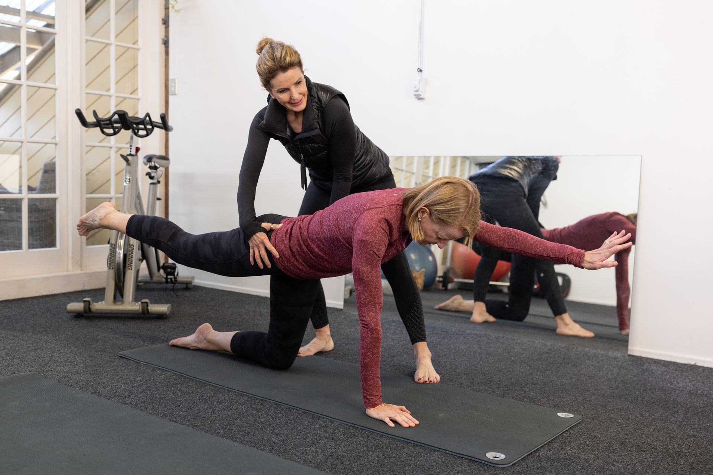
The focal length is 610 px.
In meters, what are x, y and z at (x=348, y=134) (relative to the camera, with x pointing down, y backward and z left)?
(-0.37, -2.17, 0.03)

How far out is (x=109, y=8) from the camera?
4.24m

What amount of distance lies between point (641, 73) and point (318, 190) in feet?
5.38

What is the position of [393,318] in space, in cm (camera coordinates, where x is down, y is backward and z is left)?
(47, -351, -21)

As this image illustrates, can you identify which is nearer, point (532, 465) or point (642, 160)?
point (532, 465)

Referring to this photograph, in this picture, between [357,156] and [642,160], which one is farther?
[642,160]

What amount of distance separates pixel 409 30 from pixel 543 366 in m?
1.97

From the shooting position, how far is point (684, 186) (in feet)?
9.12

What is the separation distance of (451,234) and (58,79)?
10.9 ft

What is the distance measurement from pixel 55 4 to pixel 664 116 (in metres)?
3.71

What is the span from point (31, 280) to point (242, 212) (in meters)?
2.32

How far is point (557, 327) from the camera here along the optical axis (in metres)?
3.12

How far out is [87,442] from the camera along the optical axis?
64.0 inches

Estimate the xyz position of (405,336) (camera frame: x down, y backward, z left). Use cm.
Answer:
(51, -311, -25)

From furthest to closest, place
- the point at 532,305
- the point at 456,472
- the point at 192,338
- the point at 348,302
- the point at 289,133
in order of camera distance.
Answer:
1. the point at 348,302
2. the point at 532,305
3. the point at 192,338
4. the point at 289,133
5. the point at 456,472

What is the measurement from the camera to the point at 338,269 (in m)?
2.01

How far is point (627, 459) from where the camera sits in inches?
67.2

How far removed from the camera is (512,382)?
94.1 inches

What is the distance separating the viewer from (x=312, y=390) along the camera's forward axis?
2.15 meters

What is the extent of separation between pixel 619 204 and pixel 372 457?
1935mm

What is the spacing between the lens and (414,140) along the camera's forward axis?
11.4 feet

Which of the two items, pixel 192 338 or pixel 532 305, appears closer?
pixel 192 338

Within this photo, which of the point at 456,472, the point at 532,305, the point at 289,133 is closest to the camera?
the point at 456,472
